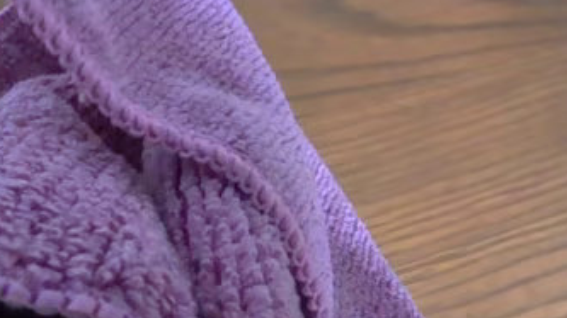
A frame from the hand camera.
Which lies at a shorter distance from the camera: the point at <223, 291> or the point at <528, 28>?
point at <223, 291>

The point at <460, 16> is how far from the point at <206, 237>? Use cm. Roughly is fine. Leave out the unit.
30

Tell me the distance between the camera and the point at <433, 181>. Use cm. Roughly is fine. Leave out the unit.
32

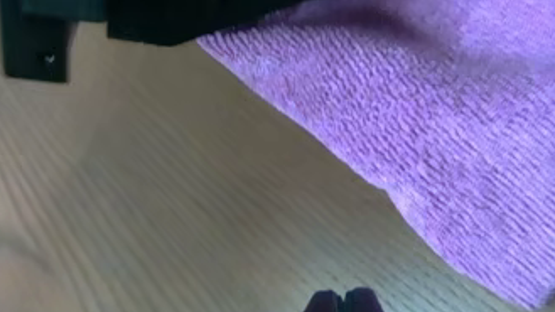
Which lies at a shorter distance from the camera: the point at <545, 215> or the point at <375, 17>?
point at <545, 215>

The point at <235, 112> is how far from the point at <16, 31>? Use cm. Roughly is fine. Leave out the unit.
14

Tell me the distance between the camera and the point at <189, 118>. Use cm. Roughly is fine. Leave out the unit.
27

